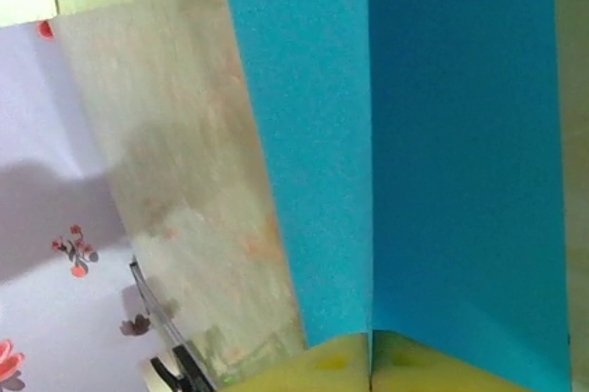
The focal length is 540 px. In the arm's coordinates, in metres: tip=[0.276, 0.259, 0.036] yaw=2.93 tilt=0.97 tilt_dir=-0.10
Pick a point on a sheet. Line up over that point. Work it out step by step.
Sheet: pixel (458, 81)
Spot straight below the gripper: (456, 307)
Error right in the picture ≈ -0.005 m
Error up in the picture ≈ 0.045 m
Picture right, in the arm's axes = (cos(yaw), sin(yaw)) = (cos(2.93), sin(2.93)) = (-0.978, 0.210)
Picture up, in the arm's axes = (-sin(yaw), cos(yaw)) = (-0.210, -0.978)
Move = error right * picture right + error up * picture up = -0.005 * (-0.978, 0.210) + 0.045 * (-0.210, -0.978) = (-0.005, -0.045) m
New position = tip + move = (0.276, 0.259) + (-0.005, -0.045) = (0.271, 0.214) m
Length of the move = sqrt((-0.005)^2 + (-0.045)^2) = 0.045 m
Already lined up (within 0.02 m)? 0.045 >= 0.02, so no
